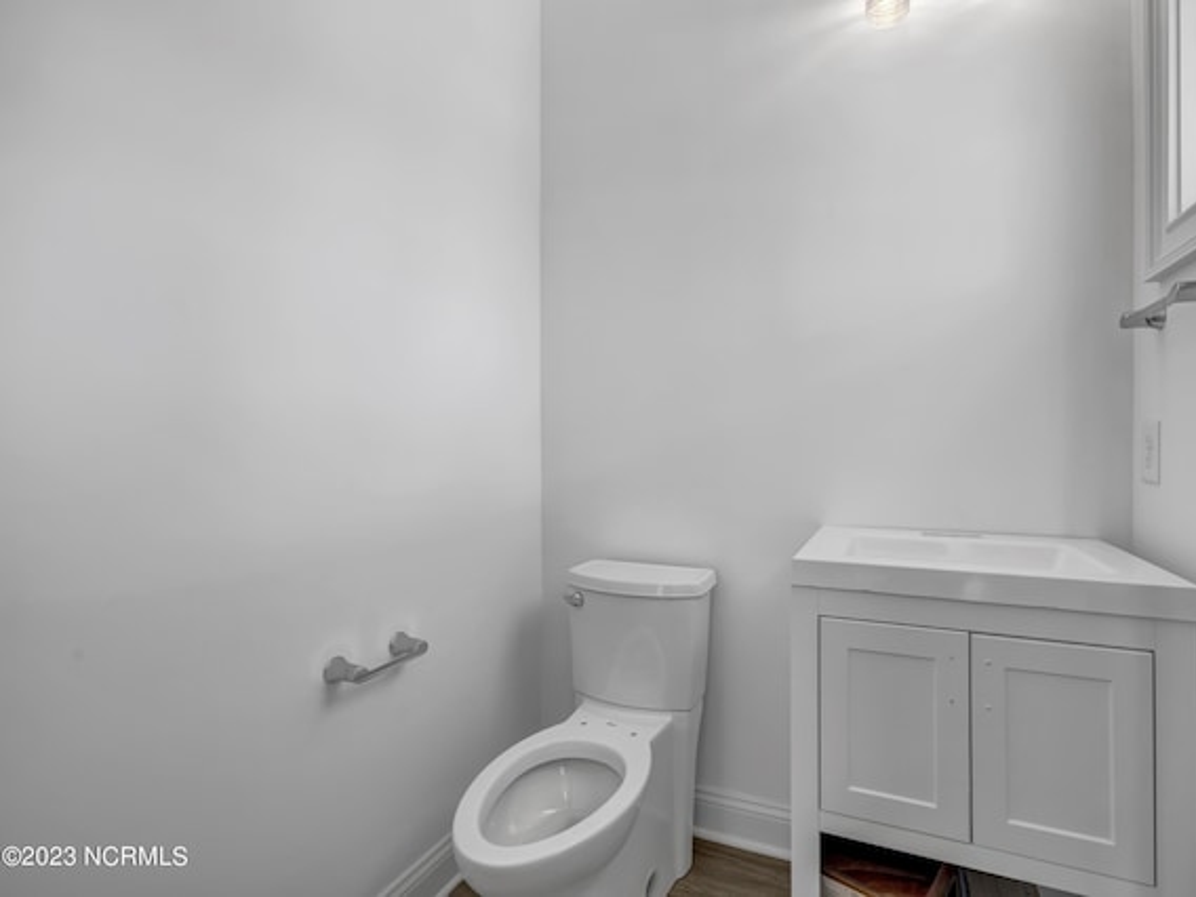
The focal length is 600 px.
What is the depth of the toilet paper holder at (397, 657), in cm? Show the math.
Edges: (323, 681), (427, 641)
Actual span ≈ 24.4 cm
Span in pixels = √((427 - 323)² + (681 - 641)²) = 111 px
Distance = focal length · actual span / span in pixels = 600 · 24.4 / 111 = 131.9 cm
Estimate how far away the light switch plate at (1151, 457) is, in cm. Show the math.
Edges: (1151, 421), (1150, 485)
Actual span ≈ 13.5 cm
Span in pixels = √((1151 - 1150)² + (485 - 421)²) = 64 px
Distance = focal length · actual span / span in pixels = 600 · 13.5 / 64 = 126.6 cm
